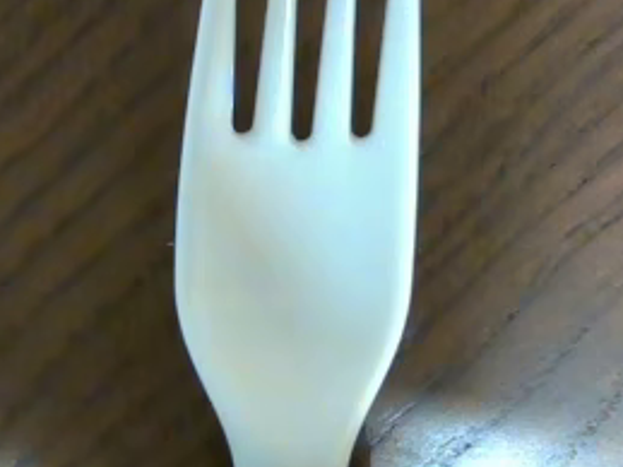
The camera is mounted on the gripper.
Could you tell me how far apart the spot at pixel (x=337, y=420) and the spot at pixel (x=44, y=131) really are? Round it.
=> 5 centimeters
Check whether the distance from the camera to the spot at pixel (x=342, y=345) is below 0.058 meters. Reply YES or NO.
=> NO
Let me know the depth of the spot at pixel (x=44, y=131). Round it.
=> 9 centimeters
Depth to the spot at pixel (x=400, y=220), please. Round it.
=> 8 centimeters
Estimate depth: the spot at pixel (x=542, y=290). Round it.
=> 9 centimeters
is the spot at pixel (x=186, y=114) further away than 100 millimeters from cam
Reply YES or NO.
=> NO
